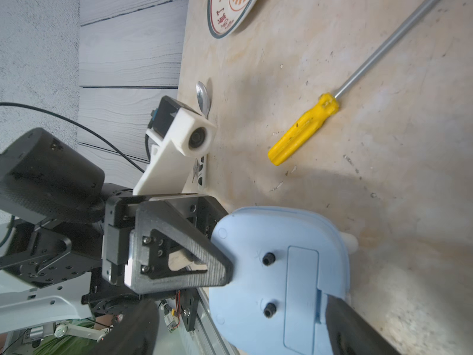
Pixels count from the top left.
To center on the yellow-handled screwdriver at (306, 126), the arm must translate right.
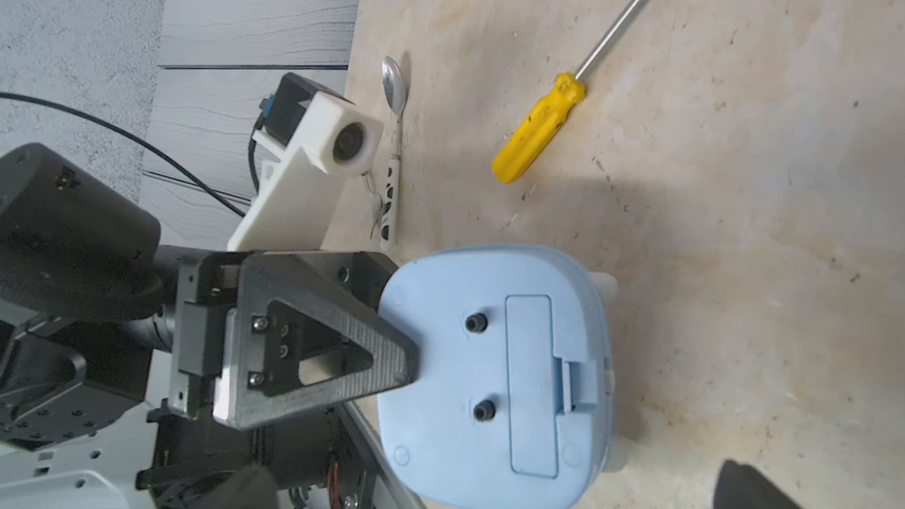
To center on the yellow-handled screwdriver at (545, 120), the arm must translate right.
